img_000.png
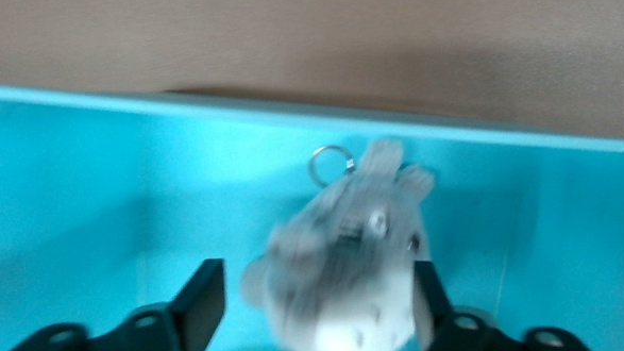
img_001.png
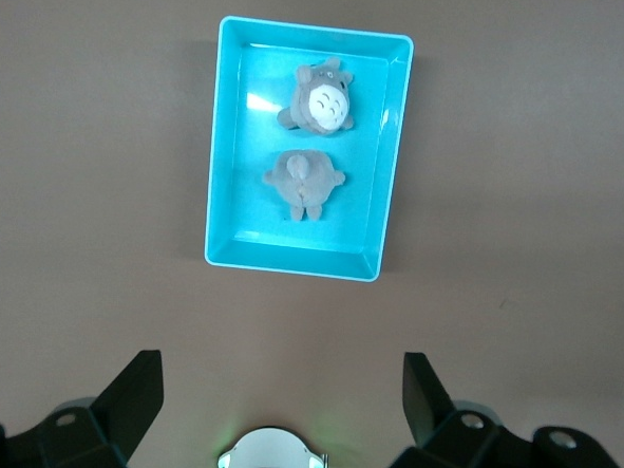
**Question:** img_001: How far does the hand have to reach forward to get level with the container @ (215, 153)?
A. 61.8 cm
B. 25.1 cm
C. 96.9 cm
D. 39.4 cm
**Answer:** D

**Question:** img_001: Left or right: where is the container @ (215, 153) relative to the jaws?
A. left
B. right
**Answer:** A

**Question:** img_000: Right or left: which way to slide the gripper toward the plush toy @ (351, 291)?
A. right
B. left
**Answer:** A

